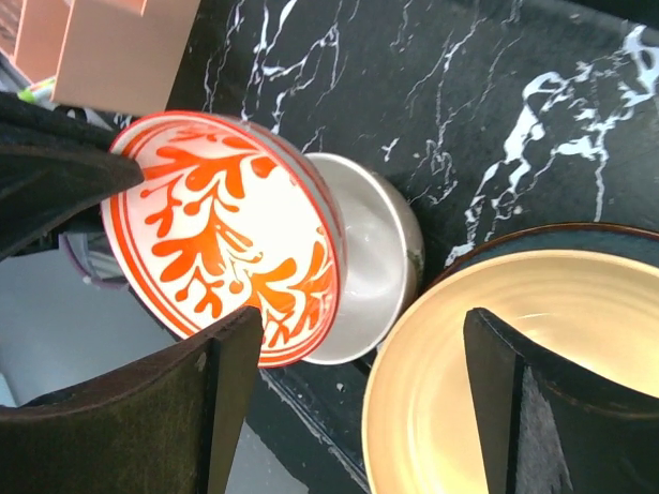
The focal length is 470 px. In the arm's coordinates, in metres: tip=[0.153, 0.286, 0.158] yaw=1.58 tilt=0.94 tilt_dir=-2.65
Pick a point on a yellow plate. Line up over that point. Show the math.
Yellow plate: pixel (615, 313)
Where the gripper would land: (457, 288)
Offset right in the picture ≈ 0.066 m
Offset up in the picture ≈ -0.009 m
Picture right, in the arm's axes = (cos(yaw), sin(yaw)) = (cos(1.58), sin(1.58)) = (-0.009, 1.000)
Picture up, in the arm's axes = (-sin(yaw), cos(yaw)) = (-1.000, -0.009)
Move = offset right * picture right + offset up * picture up = 0.066 * (-0.009, 1.000) + (-0.009) * (-1.000, -0.009) = (0.008, 0.066) m
Goal = tip + move = (0.153, 0.286) + (0.008, 0.066) = (0.161, 0.352) m
Distance to move = sqrt(0.008^2 + 0.066^2) = 0.066 m
Lined up before the move (within 0.02 m)? 0.066 >= 0.02, so no
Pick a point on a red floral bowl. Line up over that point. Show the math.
Red floral bowl: pixel (224, 230)
Where the gripper would land: (457, 288)
Offset right in the picture ≈ -0.100 m
Offset up in the picture ≈ 0.028 m
Picture right, in the arm's axes = (cos(yaw), sin(yaw)) = (cos(1.58), sin(1.58)) = (-0.009, 1.000)
Picture up, in the arm's axes = (-sin(yaw), cos(yaw)) = (-1.000, -0.009)
Move = offset right * picture right + offset up * picture up = -0.100 * (-0.009, 1.000) + 0.028 * (-1.000, -0.009) = (-0.027, -0.100) m
Goal = tip + move = (0.153, 0.286) + (-0.027, -0.100) = (0.126, 0.186) m
Distance to move = sqrt((-0.027)^2 + (-0.100)^2) = 0.104 m
Lined up before the move (within 0.02 m)? 0.104 >= 0.02, so no
